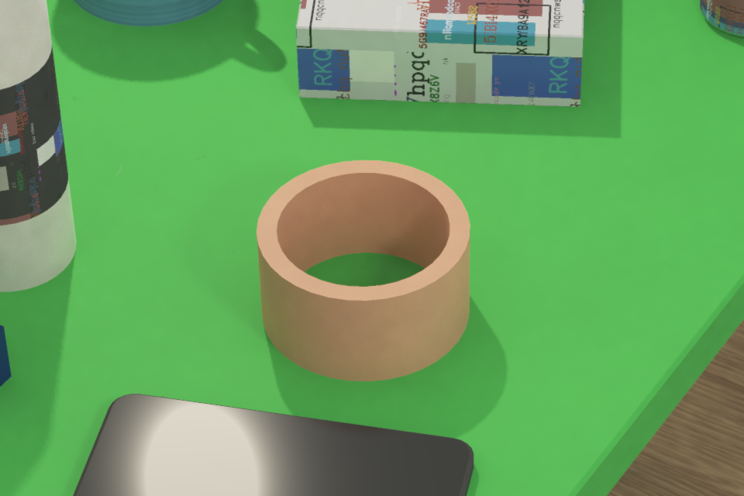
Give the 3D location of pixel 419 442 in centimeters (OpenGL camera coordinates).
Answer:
(2.0, -8.2, -111.9)

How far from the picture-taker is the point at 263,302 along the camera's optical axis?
46.19 inches

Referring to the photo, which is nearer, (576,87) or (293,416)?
(293,416)

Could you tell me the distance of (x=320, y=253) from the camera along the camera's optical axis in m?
1.22

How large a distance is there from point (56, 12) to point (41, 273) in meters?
0.21

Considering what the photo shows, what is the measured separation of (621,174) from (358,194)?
0.14 meters

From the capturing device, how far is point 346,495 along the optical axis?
1.10m

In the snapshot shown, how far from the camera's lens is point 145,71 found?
132.8 cm

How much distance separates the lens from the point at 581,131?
128.6cm

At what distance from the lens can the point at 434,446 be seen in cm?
111.7

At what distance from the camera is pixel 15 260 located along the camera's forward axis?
1195 millimetres

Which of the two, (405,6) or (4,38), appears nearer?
(4,38)

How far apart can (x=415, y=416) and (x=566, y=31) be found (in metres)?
0.23

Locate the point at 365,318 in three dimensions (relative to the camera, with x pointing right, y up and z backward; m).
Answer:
(-0.003, -0.030, -1.134)

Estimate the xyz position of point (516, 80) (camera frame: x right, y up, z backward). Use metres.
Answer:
(0.070, 0.082, -1.291)

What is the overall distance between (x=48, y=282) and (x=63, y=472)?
0.12 m

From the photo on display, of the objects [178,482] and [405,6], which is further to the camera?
[405,6]

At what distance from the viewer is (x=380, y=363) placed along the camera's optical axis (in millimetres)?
1152

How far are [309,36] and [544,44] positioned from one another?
113 millimetres

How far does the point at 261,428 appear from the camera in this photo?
1127 mm

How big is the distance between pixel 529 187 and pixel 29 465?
282 mm
